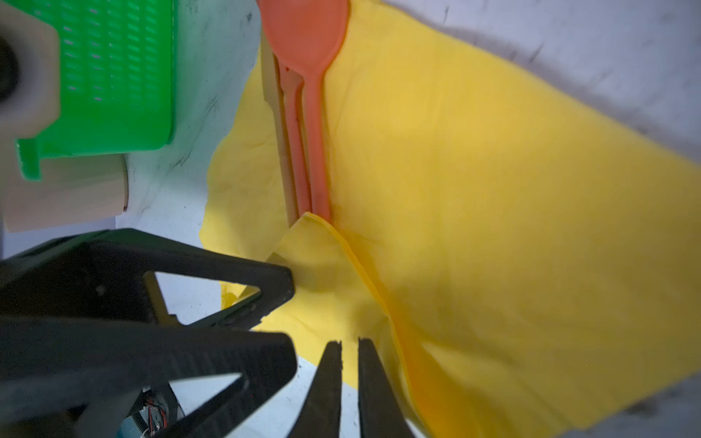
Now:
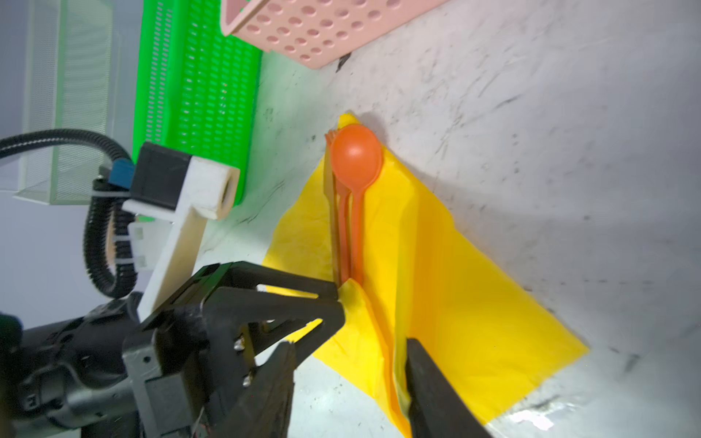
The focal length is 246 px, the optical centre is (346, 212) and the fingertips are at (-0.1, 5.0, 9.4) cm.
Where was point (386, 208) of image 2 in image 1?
[361, 85]
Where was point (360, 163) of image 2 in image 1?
[312, 21]
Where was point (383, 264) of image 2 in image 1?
[365, 175]
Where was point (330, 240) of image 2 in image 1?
[279, 167]
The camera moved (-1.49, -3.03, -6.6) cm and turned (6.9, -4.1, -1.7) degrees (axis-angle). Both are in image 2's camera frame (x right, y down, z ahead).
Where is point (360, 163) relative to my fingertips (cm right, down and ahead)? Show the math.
Match in image 1: (312, 21)
Lens distortion: small
Without the rotation = (312, 21) rotated by (-6.9, 4.1, 1.7) degrees = (337, 65)
Parallax in y = 65 - 163 = -98 px
Pixels from centre = 65 - 212 = -147 px
Depth = (focal length × move down - pixels from centre × move ahead) / parallax = (246 × (-3.03) - (-147) × (-6.6)) / (-98) = (-745.38 - 970.2) / (-98) = -1715.58 / (-98) = 17.5 cm
Right of the camera ≈ 1.0 cm
Down from the camera ≈ -3.3 cm
Offset = (right, down, depth) - fingertips = (1.0, -3.3, 17.5) - (-0.1, 5.0, 9.4) = (1.1, -8.3, 8.1) cm
If I closed now, would that point be between the fingertips? no
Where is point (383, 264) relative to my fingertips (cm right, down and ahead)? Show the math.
Match in image 1: (365, 175)
Lens distortion: small, but non-square pixels can throw off triangulation
Depth ≈ 17.0 cm
Right of the camera ≈ 2.6 cm
Down from the camera ≈ 3.3 cm
Offset = (right, down, depth) - fingertips = (2.6, 3.3, 17.0) - (-0.1, 5.0, 9.4) = (2.7, -1.7, 7.6) cm
If I closed now, would that point be between the fingertips? no
